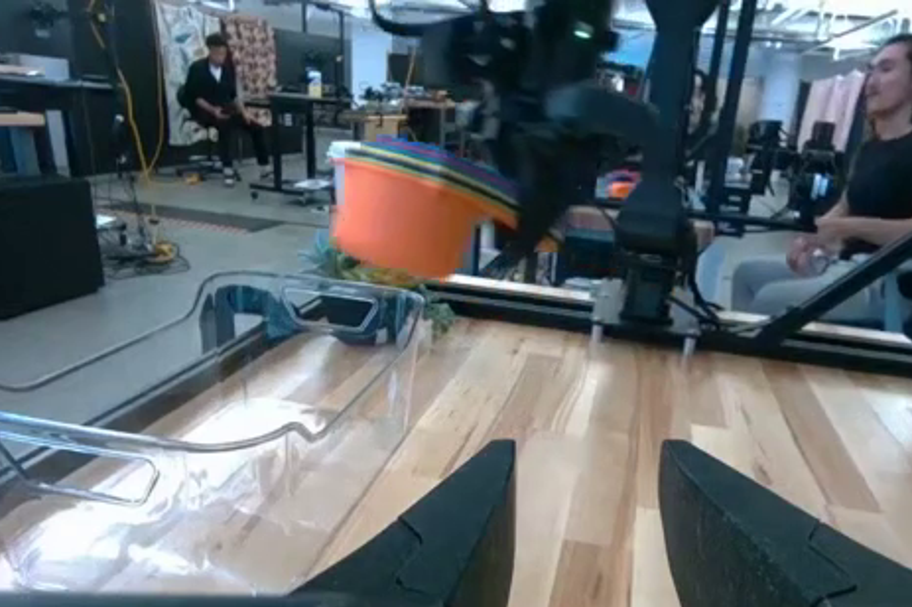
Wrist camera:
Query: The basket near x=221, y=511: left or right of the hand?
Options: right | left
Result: left
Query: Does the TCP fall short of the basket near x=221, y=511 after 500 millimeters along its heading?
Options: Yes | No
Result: No
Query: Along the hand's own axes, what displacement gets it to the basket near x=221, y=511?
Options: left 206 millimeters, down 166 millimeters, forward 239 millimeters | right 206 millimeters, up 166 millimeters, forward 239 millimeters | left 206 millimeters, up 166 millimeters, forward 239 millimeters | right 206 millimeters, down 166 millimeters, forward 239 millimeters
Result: left 206 millimeters, down 166 millimeters, forward 239 millimeters
